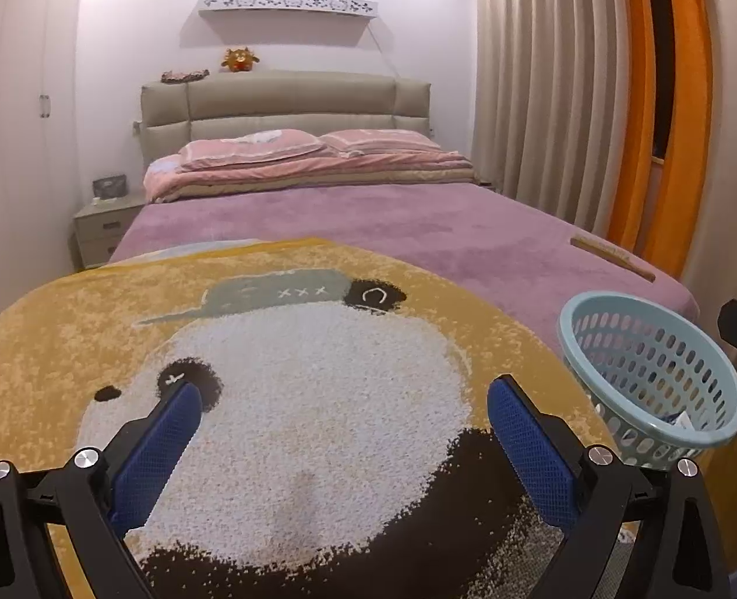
Under 20 inches from the camera, the round yellow panda rug at pixel <286, 391>? Reply YES or NO.
Answer: YES
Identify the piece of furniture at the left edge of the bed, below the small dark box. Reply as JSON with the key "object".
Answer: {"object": "nightstand"}
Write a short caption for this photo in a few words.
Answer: Robot gripper in a tidy bedroom
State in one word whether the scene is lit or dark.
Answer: Lit
Does pixel <397, 217> or pixel <249, 273> sit farther from the camera?
Answer: pixel <397, 217>
